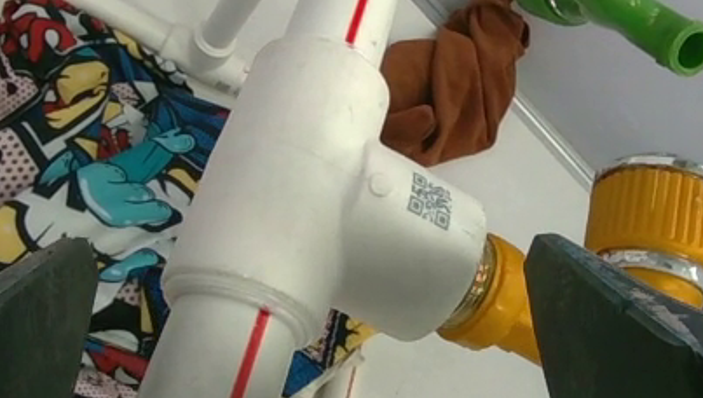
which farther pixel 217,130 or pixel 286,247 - pixel 217,130
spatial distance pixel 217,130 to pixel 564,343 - 45.3 cm
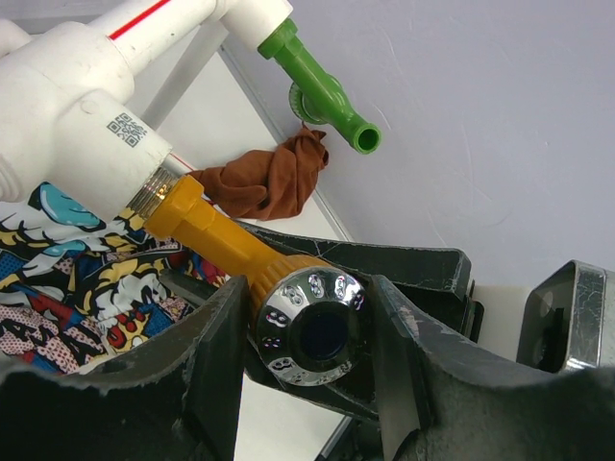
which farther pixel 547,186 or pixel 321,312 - pixel 547,186
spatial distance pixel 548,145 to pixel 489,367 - 63.9 cm
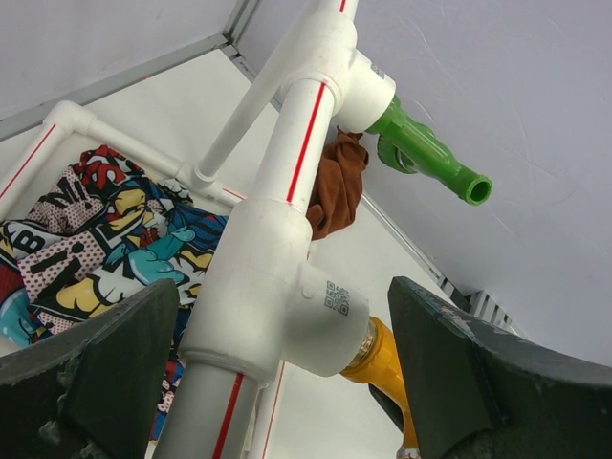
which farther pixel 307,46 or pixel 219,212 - pixel 219,212
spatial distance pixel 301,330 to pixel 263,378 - 2.4 cm
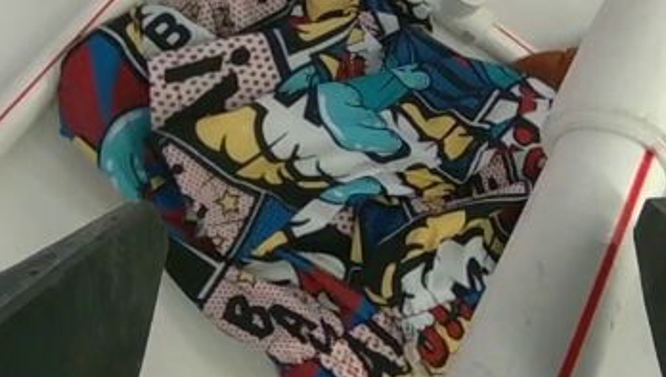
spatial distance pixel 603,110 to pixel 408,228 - 36.8 cm
